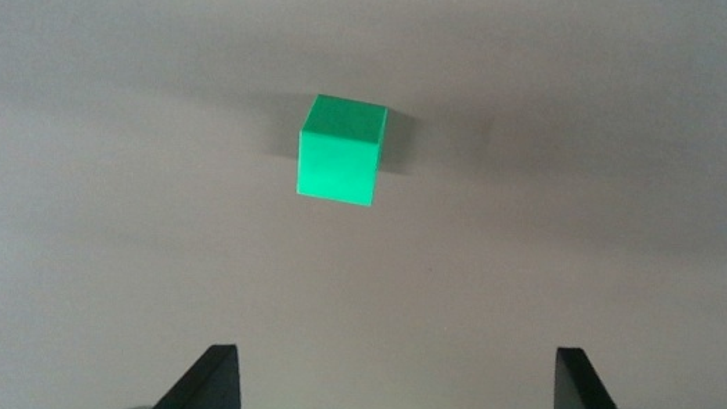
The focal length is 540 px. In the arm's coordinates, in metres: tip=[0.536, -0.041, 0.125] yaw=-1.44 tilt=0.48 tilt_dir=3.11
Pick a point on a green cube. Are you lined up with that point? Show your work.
Green cube: at (342, 150)
Spot straight below the gripper: (430, 162)
Error right in the image: about -0.036 m
Error up in the image: about 0.026 m
Image right, in the arm's axes = (cos(yaw), sin(yaw)) = (cos(-1.44), sin(-1.44)) = (0.130, -0.991)
Image up, in the arm's axes = (-sin(yaw), cos(yaw)) = (0.991, 0.130)
Move = error right * image right + error up * image up = -0.036 * (0.130, -0.991) + 0.026 * (0.991, 0.130) = (0.021, 0.039) m
Target = tip + move = (0.536, -0.041) + (0.021, 0.039) = (0.557, -0.002) m
Distance to move = sqrt(0.021^2 + 0.039^2) = 0.044 m
Lined up (within 0.02 m)? 0.044 >= 0.02, so no
